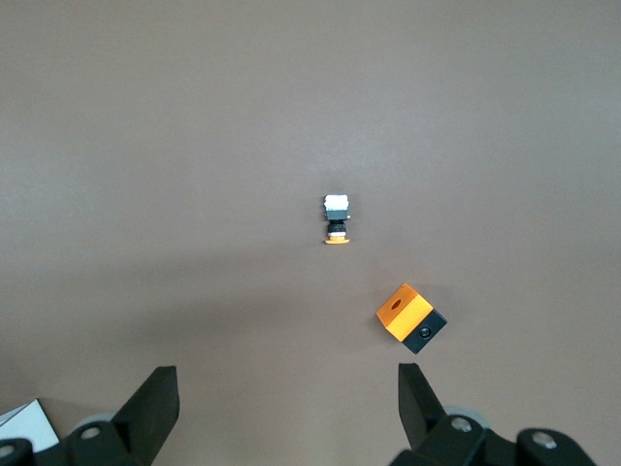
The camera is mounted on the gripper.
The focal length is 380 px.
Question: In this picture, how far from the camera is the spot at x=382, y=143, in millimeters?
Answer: approx. 600 mm

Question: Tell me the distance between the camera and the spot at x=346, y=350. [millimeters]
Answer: approx. 636 mm

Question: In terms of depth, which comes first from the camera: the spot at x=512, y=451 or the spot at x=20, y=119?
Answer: the spot at x=512, y=451

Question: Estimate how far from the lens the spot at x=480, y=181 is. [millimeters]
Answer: approx. 612 mm

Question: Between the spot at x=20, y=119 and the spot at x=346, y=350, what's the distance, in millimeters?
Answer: approx. 636 mm

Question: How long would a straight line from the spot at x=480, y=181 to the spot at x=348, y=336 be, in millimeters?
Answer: approx. 337 mm

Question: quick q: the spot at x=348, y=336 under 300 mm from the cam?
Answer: no

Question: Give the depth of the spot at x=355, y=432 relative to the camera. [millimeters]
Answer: approx. 652 mm

